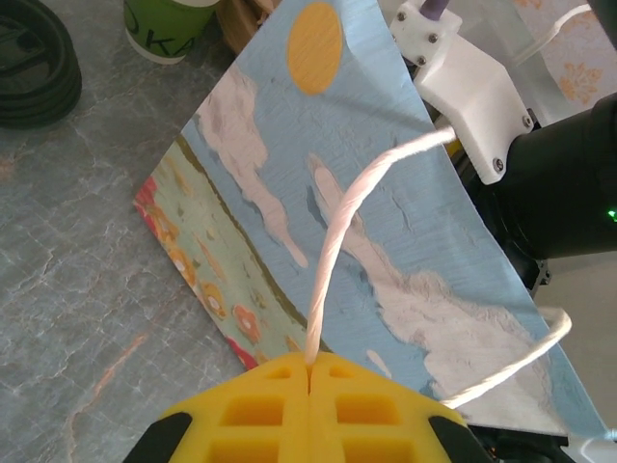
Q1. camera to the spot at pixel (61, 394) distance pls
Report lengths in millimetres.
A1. 274 mm.

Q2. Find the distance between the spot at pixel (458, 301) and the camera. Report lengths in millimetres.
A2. 141 mm.

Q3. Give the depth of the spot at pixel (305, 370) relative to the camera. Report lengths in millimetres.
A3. 81 mm.

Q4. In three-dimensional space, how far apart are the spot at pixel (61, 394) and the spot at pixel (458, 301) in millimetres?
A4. 285 mm.

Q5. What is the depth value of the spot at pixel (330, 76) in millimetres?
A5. 130 mm.

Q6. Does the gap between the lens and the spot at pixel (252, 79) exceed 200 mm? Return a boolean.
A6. False

